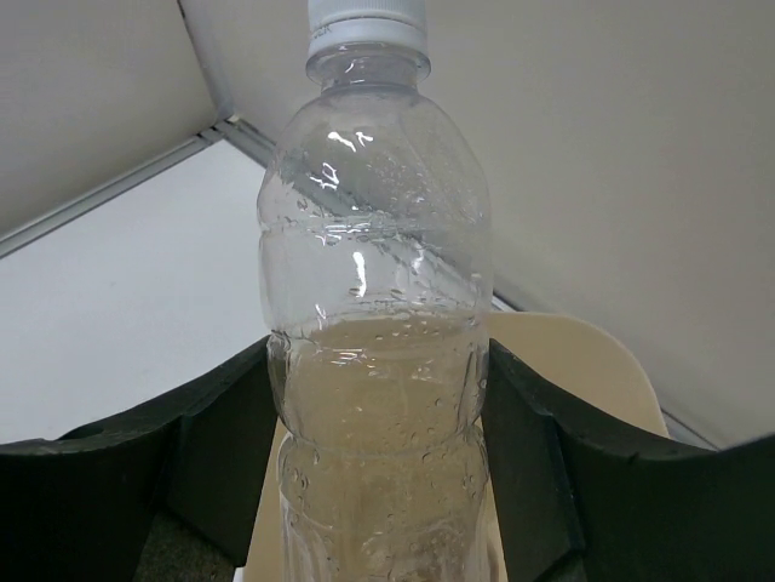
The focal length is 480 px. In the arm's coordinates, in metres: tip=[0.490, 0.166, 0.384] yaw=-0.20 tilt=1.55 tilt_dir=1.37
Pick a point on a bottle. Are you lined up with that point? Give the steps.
Bottle: pixel (375, 230)
Going straight down, the gripper lands at: (379, 348)
Offset right in the image ≈ 0.000 m
Offset up in the image ≈ 0.002 m
Image right, in the arm's axes = (cos(yaw), sin(yaw)) = (cos(-0.20), sin(-0.20)) = (0.980, -0.199)
Image up, in the arm's axes = (-sin(yaw), cos(yaw)) = (0.199, 0.980)
Move = offset right × image right + offset up × image up = 0.000 × (0.980, -0.199) + 0.002 × (0.199, 0.980) = (0.000, 0.002) m
New position = tip + move = (0.490, 0.166) + (0.000, 0.002) = (0.490, 0.168) m
Length of the move = √(0.000² + 0.002²) = 0.002 m
Lined up (within 0.02 m)? 0.002 < 0.02, so yes
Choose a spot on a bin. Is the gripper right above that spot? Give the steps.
Bin: pixel (587, 359)
Going straight down, the gripper lands at: (379, 348)
Offset right in the image ≈ 0.121 m
Offset up in the image ≈ 0.067 m (as if seen from straight overhead; perspective puts the point's pixel below the landing spot)
Image right, in the arm's axes = (cos(yaw), sin(yaw)) = (cos(-0.20), sin(-0.20)) = (0.980, -0.199)
Image up, in the arm's axes = (-sin(yaw), cos(yaw)) = (0.199, 0.980)
Move = offset right × image right + offset up × image up = 0.121 × (0.980, -0.199) + 0.067 × (0.199, 0.980) = (0.132, 0.042) m
New position = tip + move = (0.490, 0.166) + (0.132, 0.042) = (0.622, 0.208) m
Length of the move = √(0.132² + 0.042²) = 0.139 m
Lined up (within 0.02 m)? 0.139 ≥ 0.02, so no
